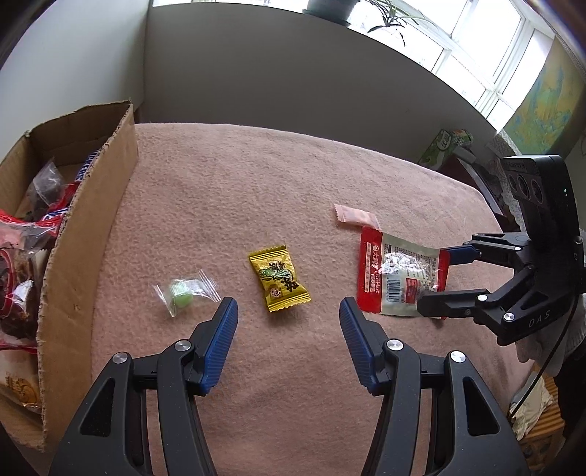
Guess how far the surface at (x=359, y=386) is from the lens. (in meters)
0.123 m
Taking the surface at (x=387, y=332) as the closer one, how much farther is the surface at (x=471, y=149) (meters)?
0.563 m
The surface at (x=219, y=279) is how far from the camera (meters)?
0.142 m
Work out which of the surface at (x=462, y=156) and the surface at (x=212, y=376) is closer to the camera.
the surface at (x=212, y=376)
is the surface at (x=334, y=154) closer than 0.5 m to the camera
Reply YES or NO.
YES
